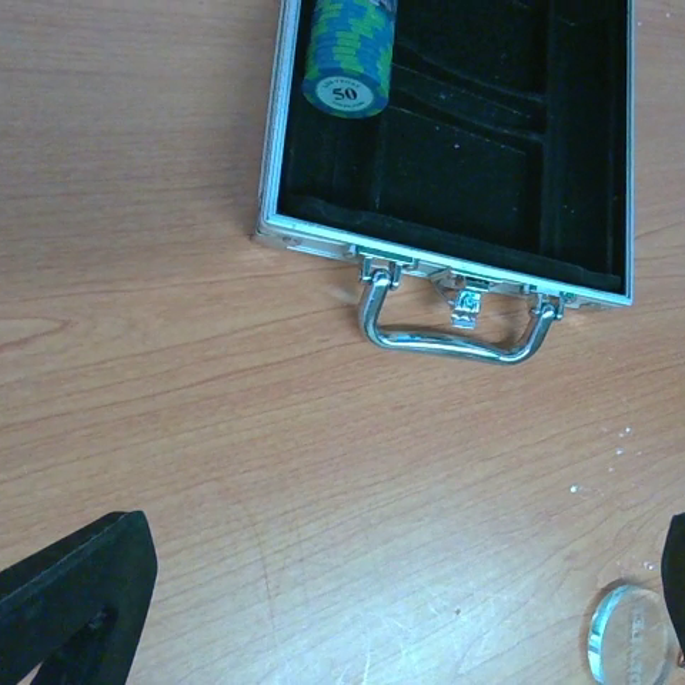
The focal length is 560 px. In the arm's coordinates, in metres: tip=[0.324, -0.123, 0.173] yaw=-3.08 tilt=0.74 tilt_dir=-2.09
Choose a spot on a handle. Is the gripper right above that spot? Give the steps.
Handle: pixel (378, 278)
Going straight down, the gripper lands at: (239, 481)
Gap right in the image ≈ 0.052 m
Gap up in the image ≈ 0.088 m
Image right, in the arm's axes = (cos(yaw), sin(yaw)) = (cos(-3.08), sin(-3.08)) = (-0.998, -0.062)
Image up, in the arm's axes = (-sin(yaw), cos(yaw)) = (0.062, -0.998)
Move = gap right * image right + gap up * image up = 0.052 * (-0.998, -0.062) + 0.088 * (0.062, -0.998) = (-0.046, -0.091) m
Target = tip + move = (0.324, -0.123) + (-0.046, -0.091) = (0.278, -0.214) m
Distance to move = sqrt((-0.046)^2 + (-0.091)^2) = 0.102 m
Lined up (within 0.02 m)? 0.102 >= 0.02, so no
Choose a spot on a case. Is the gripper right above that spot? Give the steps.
Case: pixel (490, 181)
Going straight down, the gripper lands at: (239, 481)
Gap right in the image ≈ 0.126 m
Gap up in the image ≈ 0.157 m
Image right, in the arm's axes = (cos(yaw), sin(yaw)) = (cos(-3.08), sin(-3.08)) = (-0.998, -0.062)
Image up, in the arm's axes = (-sin(yaw), cos(yaw)) = (0.062, -0.998)
Move = gap right * image right + gap up * image up = 0.126 * (-0.998, -0.062) + 0.157 * (0.062, -0.998) = (-0.116, -0.164) m
Target = tip + move = (0.324, -0.123) + (-0.116, -0.164) = (0.208, -0.287) m
Distance to move = sqrt((-0.116)^2 + (-0.164)^2) = 0.201 m
Lined up (within 0.02 m)? 0.201 >= 0.02, so no
